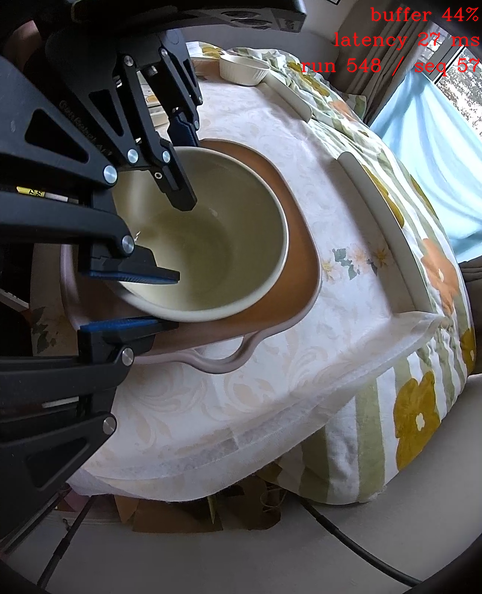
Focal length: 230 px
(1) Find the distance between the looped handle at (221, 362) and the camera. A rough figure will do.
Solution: 97 millimeters
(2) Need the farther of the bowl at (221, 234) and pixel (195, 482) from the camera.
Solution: the bowl at (221, 234)
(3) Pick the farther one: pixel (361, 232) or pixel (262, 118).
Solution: pixel (262, 118)
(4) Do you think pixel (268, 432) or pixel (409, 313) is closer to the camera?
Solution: pixel (268, 432)
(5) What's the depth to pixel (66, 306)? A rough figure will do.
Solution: 87 millimeters
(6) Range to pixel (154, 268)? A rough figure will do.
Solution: 92 millimeters
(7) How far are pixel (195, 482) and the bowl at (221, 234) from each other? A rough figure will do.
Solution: 161 millimeters
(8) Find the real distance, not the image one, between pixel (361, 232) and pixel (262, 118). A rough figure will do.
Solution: 234 millimeters
